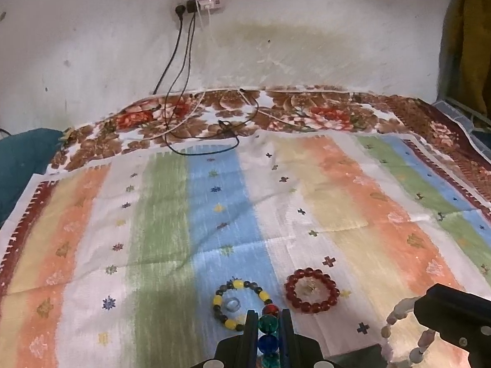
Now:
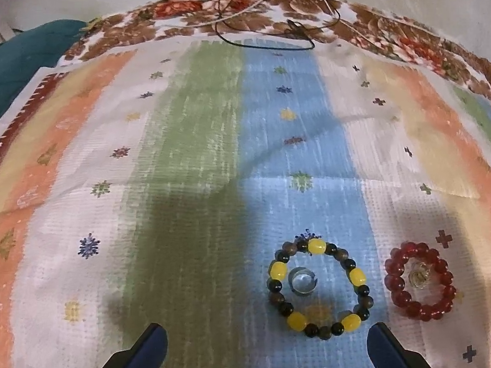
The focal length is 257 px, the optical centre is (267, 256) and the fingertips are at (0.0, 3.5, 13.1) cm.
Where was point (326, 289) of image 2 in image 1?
[246, 306]
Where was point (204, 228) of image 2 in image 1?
[175, 285]
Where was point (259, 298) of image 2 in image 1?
[209, 316]
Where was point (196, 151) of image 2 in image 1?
[165, 243]
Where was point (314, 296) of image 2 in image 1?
[240, 310]
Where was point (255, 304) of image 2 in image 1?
[207, 320]
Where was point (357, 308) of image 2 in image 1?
[266, 312]
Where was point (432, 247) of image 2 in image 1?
[316, 269]
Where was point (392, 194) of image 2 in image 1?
[287, 244]
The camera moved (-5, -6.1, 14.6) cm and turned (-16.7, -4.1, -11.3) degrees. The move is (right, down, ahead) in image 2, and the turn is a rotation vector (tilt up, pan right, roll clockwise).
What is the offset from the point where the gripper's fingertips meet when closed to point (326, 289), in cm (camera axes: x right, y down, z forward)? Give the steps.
Same point in image 1: (246, 306)
Lens distortion: small
Corrected for the turn = (246, 306) rotated by (16.7, 4.1, 11.3) degrees = (263, 228)
Shift in x = 263 − 326 = -63 px
Pixels from centre = 263 − 267 = -4 px
Depth = (focal length × move right − pixels from centre × move ahead) / shift = (257 × (-5) − (-4) × 14.6) / (-63) = (-1285 − (-58.4)) / (-63) = -1226.6 / (-63) = 19.5 cm
Right of the camera = (x − centre x) × depth / focal length = (326 − 267) × 19.5 / 257 = 4.5 cm
Down from the camera = (y − centre y) × depth / focal length = (289 − 256) × 19.5 / 257 = 2.5 cm
Offset = (right, down, depth) − fingertips = (4.5, 2.5, 19.5) − (0.0, 3.5, 13.1) = (4.5, -1.0, 6.4) cm
Between the fingers? no
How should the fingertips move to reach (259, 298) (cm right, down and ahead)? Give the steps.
Same point in image 1: (209, 316)
Lens distortion: small
Corrected for the turn = (209, 316) rotated by (16.7, 4.1, 11.3) degrees = (226, 230)
Shift in y = 230 − 298 = -68 px
Pixels from centre = 230 − 256 = -26 px
Depth = (focal length × move down − pixels from centre × move ahead) / shift = (257 × (-6.1) − (-26) × 14.6) / (-68) = (-1567.7 − (-379.6)) / (-68) = -1188.1 / (-68) = 17.5 cm
Right of the camera = (x − centre x) × depth / focal length = (259 − 267) × 17.5 / 257 = -0.5 cm
Down from the camera = (y − centre y) × depth / focal length = (298 − 256) × 17.5 / 257 = 2.9 cm
Offset = (right, down, depth) − fingertips = (-0.5, 2.9, 17.5) − (0.0, 3.5, 13.1) = (-0.5, -0.6, 4.4) cm
Between the fingers? no
